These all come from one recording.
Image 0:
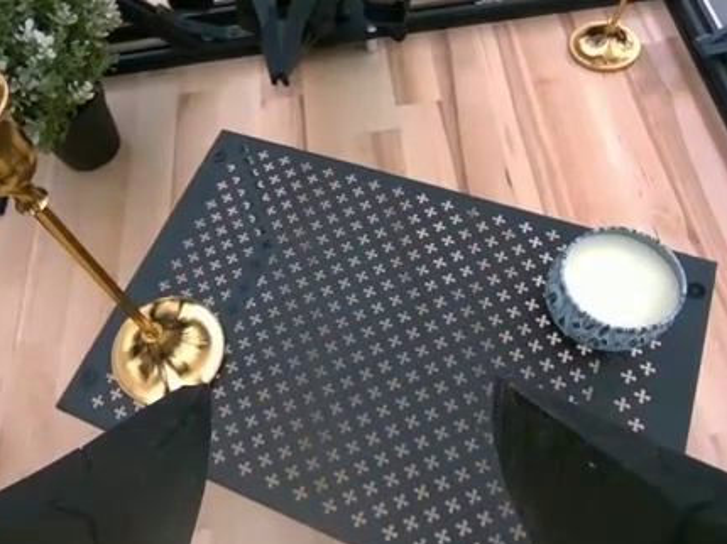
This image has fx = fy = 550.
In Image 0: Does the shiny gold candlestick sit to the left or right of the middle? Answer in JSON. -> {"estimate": "right"}
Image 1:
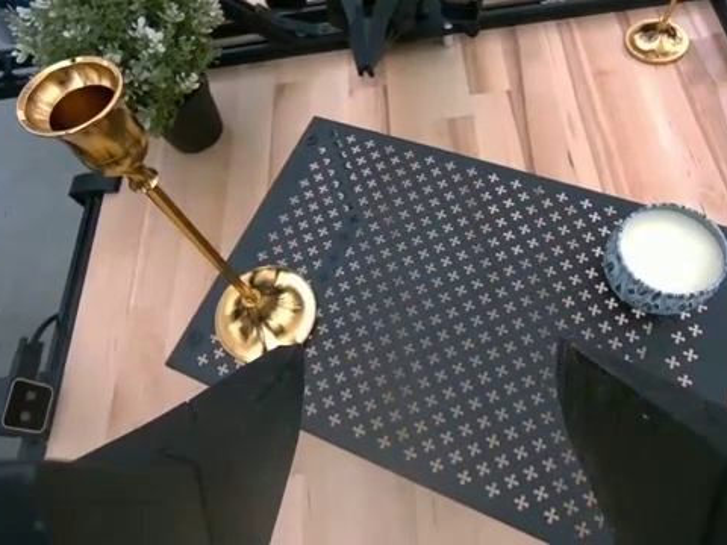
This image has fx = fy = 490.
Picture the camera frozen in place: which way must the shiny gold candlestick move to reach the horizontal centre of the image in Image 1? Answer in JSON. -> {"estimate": "left"}
